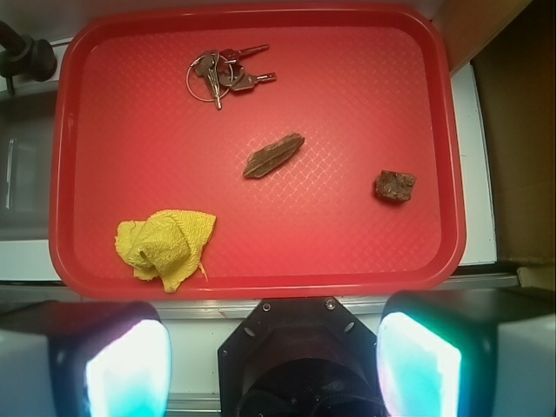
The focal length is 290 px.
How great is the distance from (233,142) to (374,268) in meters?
0.189

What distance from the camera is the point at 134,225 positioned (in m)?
0.279

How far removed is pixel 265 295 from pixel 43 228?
0.253 metres

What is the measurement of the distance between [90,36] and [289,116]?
0.778 ft

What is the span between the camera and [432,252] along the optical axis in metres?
0.280

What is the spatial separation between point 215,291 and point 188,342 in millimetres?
66

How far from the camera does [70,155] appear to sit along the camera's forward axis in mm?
287

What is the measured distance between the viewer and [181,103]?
29.5 centimetres

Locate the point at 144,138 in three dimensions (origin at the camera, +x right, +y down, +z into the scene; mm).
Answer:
(-123, -77, 292)

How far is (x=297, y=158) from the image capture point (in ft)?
0.949

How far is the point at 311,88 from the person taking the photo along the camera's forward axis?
0.296 metres

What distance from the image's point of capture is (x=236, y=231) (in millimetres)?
283

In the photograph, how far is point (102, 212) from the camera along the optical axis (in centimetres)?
28.6

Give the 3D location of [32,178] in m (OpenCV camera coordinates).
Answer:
(-0.259, -0.038, 0.303)

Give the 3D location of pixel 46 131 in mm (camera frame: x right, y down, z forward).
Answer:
(-246, -92, 306)

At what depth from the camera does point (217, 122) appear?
0.293 metres

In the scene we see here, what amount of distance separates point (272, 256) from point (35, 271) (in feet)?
0.854

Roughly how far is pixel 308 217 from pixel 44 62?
0.338 metres
